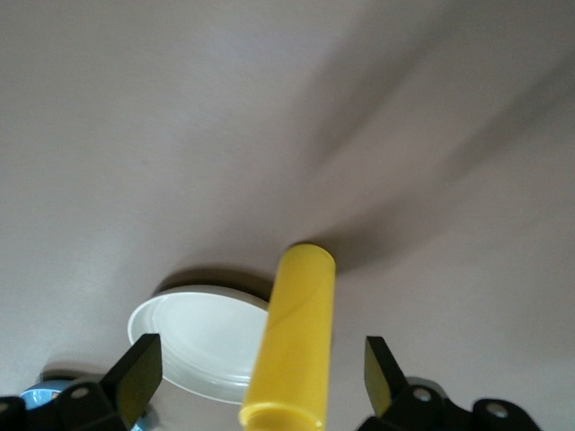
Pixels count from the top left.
The yellow squeeze bottle is located 1.6 in from the end effector's fingertips.
